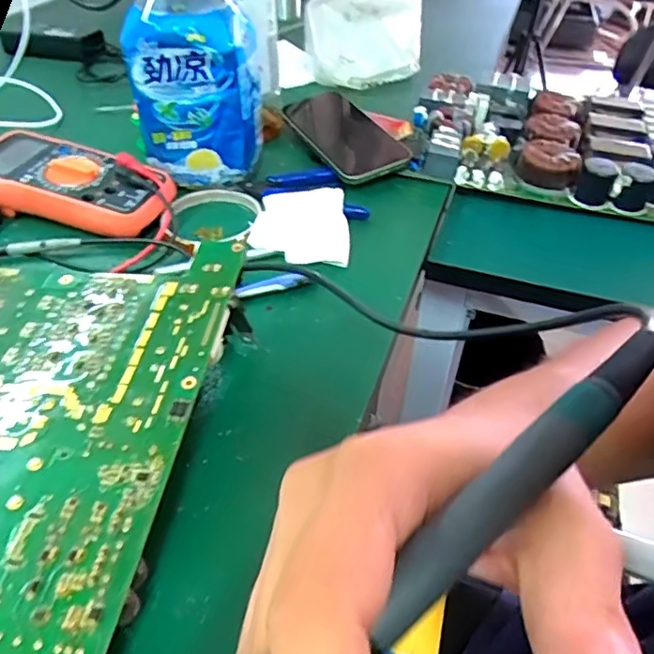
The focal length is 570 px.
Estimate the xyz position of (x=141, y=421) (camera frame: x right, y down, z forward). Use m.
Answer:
(-0.086, 0.044, 0.263)

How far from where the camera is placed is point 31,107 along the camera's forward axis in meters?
0.666

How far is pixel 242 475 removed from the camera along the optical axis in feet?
1.014

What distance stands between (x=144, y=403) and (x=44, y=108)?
0.548 m

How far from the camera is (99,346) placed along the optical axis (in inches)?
11.61

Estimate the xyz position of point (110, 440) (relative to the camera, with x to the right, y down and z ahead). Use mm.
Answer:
(-98, 51, 257)

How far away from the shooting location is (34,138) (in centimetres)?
50.2

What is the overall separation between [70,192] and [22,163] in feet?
0.210

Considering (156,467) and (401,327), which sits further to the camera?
(401,327)

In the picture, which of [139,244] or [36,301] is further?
[139,244]

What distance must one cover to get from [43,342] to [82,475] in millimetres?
88

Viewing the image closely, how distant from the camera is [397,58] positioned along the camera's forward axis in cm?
69.2

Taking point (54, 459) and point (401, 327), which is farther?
point (401, 327)

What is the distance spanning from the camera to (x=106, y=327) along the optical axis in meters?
0.304

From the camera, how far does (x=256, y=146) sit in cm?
51.2

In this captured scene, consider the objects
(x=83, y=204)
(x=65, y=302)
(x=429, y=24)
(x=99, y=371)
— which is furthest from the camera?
(x=429, y=24)

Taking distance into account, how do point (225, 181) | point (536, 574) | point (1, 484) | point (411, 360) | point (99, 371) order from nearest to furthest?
point (536, 574), point (1, 484), point (99, 371), point (225, 181), point (411, 360)

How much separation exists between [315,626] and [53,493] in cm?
17.2

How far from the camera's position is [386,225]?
49.1 cm

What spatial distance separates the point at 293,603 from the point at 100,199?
409mm

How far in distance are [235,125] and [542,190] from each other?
27.7 cm

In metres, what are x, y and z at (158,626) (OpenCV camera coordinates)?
(-0.074, 0.130, 0.251)

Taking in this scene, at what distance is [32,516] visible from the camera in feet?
0.775
